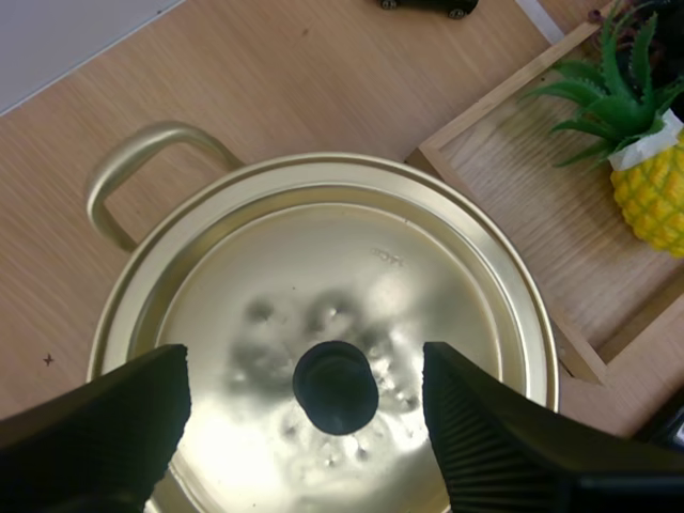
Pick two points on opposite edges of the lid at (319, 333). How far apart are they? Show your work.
True size ≈ 16.8 cm
Endpoints: (98, 333), (549, 333)
Apparent size = 549 − 98 = 451 px
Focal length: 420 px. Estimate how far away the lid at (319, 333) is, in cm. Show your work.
Depth = focal length × true size ÷ apparent size = 420 × 16.8 ÷ 451 = 15.6 cm
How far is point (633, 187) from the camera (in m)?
0.211
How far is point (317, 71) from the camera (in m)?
0.240
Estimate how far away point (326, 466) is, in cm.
14.9
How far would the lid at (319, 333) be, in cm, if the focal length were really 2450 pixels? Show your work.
Depth = focal length × true size ÷ apparent size = 2450 × 16.8 ÷ 451 = 91.3 cm
